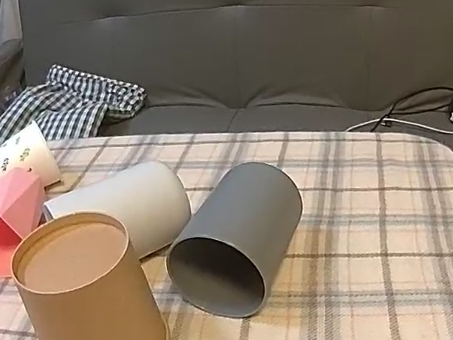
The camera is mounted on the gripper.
> If a divider were set up midway between the dark grey cup at (223,263) and the tan cup at (80,280), which compartment would the dark grey cup at (223,263) end up in, from the camera's view: left or right?
right
> If I poke the tan cup at (80,280) on its right side, will it slide toward the centre of the photo?
no
